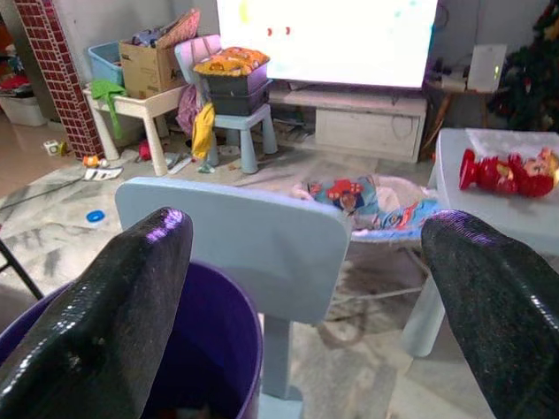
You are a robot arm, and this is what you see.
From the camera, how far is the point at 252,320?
14.8 in
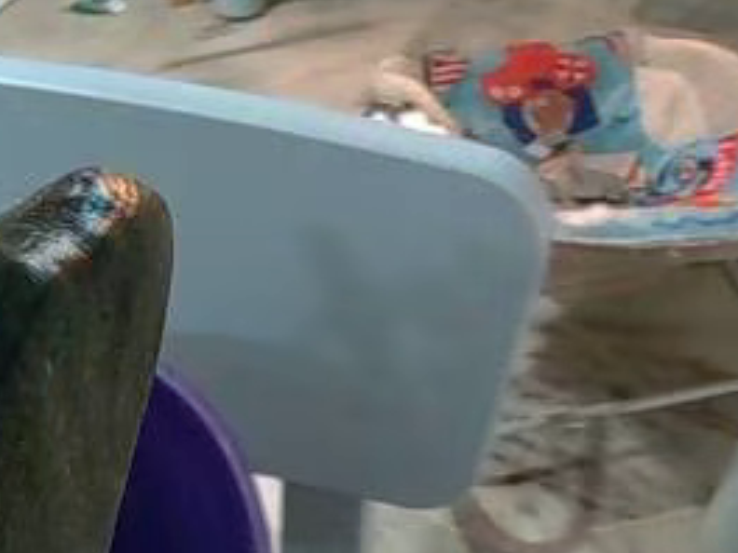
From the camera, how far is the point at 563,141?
51.7 in
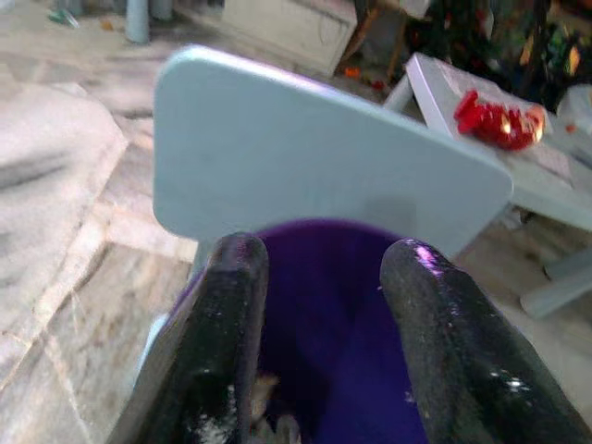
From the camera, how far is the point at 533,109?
33.4 in
